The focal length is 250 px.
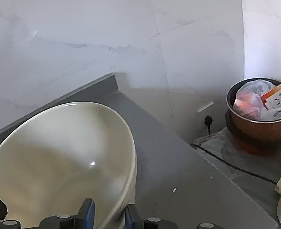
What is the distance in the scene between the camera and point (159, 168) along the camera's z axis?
411 millimetres

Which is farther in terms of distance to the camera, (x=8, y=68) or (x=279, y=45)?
(x=279, y=45)

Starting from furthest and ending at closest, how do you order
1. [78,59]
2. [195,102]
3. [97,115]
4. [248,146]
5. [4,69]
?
[195,102]
[248,146]
[78,59]
[4,69]
[97,115]

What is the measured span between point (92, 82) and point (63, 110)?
0.415 m

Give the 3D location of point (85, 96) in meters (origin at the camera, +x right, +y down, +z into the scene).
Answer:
(-0.136, -0.048, 0.609)

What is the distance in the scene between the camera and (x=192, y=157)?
417 millimetres

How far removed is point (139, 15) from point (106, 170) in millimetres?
516

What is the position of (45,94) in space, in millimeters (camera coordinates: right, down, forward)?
(-228, -54, 566)

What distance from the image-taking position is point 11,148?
20.2cm

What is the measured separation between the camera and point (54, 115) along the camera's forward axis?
0.698ft

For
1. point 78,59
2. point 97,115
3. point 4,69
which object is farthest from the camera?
point 78,59

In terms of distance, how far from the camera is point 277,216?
522 mm

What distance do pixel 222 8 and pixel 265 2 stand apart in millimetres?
159

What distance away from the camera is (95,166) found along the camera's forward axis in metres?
0.209

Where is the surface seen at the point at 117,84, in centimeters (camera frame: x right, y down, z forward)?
(-6.0, -7.9, 64.8)

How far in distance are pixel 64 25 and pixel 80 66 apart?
0.111 metres

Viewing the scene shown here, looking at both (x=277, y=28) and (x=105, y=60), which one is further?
(x=277, y=28)

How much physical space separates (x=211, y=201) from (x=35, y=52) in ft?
1.542

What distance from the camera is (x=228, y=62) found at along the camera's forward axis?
0.880 m

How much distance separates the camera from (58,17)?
508 mm

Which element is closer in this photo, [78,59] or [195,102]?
[78,59]

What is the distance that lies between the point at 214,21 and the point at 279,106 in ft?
1.127

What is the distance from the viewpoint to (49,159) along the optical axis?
214mm
